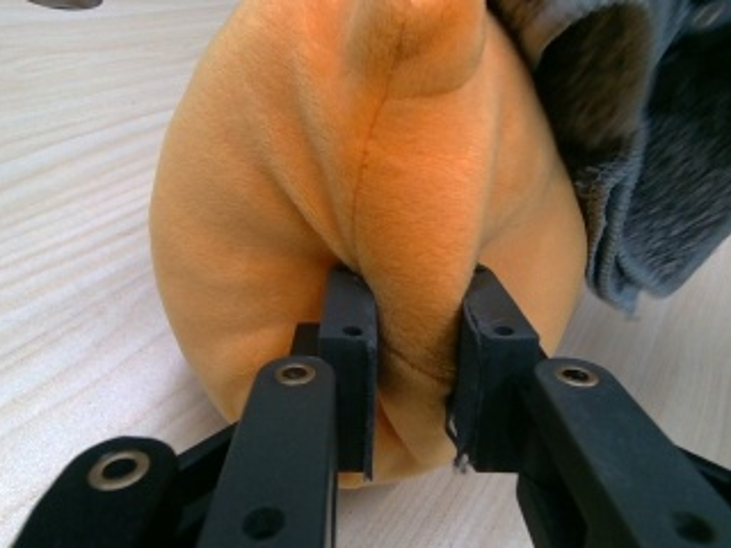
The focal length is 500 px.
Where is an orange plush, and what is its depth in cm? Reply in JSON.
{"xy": [357, 154], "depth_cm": 7.8}
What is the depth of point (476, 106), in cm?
7.6
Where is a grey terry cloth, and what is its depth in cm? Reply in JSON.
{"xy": [675, 131], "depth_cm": 12.9}
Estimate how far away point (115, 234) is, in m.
0.19
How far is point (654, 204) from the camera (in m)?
0.14
